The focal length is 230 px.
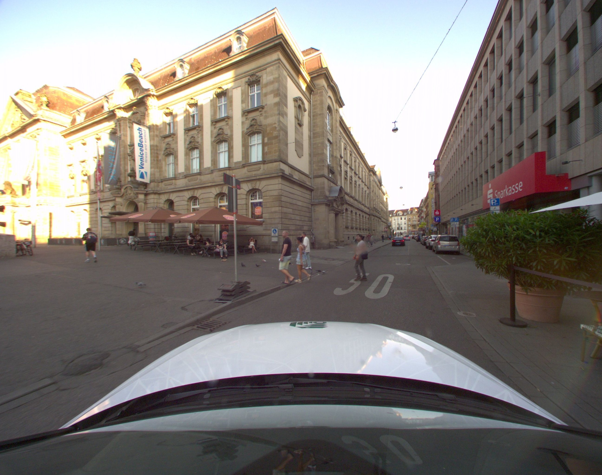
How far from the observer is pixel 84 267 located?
32.4 feet

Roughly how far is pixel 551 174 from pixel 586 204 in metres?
12.0

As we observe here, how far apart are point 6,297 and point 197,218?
8.91m

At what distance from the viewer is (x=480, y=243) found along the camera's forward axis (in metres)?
4.15

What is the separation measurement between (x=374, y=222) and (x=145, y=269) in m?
53.0

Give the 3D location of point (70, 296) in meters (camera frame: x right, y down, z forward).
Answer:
(-5.79, 1.47, 5.55)

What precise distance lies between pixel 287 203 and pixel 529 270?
16982mm

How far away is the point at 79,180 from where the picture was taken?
32794 mm

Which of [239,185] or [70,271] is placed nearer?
[239,185]

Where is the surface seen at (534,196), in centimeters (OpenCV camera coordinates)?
(1268, -216, 1245)

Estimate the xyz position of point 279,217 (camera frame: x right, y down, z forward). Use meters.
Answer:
(-2.15, -1.52, 18.46)

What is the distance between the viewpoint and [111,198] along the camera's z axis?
2856 cm

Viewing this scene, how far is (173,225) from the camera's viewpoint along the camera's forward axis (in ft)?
83.7

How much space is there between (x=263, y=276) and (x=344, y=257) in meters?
9.31

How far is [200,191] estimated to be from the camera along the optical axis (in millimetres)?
21918

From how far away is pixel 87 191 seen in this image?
32076 mm

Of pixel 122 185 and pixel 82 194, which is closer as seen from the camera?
pixel 122 185

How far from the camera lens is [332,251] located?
2093cm

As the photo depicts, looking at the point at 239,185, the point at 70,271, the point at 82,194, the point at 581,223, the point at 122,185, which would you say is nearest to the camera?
the point at 581,223

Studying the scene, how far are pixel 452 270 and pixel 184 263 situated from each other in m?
12.8

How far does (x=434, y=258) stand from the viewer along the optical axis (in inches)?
582

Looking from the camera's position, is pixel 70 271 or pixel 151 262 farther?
pixel 151 262

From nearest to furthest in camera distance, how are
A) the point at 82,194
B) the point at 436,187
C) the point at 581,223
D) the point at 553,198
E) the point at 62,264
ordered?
the point at 581,223 < the point at 62,264 < the point at 553,198 < the point at 82,194 < the point at 436,187
